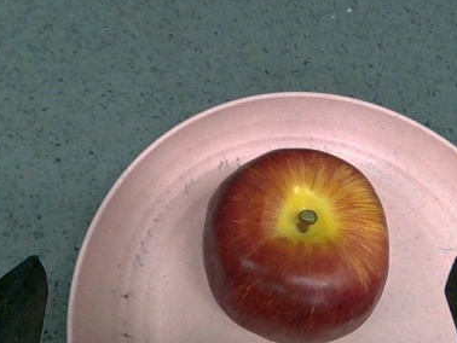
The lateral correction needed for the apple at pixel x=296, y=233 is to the right.
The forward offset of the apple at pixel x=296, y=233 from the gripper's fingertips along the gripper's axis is 6.4 centimetres.
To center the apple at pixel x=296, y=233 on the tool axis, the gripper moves 2.6 centimetres to the right and 3.6 centimetres down.
